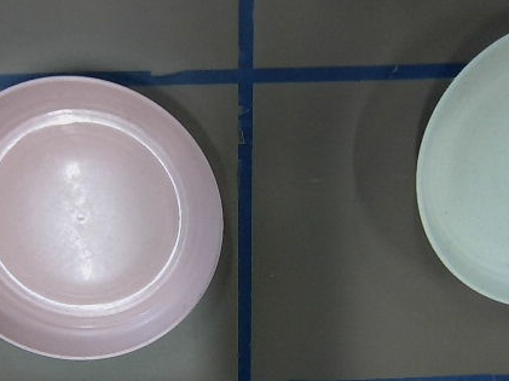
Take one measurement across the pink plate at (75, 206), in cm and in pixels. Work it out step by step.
True size ~ 19.9 cm
Edge pixels: (74, 78), (74, 358)
Size in pixels = 358 - 78 = 280 px
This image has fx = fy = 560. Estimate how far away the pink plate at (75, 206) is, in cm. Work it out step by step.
Depth = focal length * true size / size in pixels = 560 * 19.9 / 280 = 39.8 cm
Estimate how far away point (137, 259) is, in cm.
40.1
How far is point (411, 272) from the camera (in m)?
0.409
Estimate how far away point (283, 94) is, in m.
0.379
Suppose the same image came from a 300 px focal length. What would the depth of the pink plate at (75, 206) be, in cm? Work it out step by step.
Depth = focal length * true size / size in pixels = 300 * 19.9 / 280 = 21.3 cm
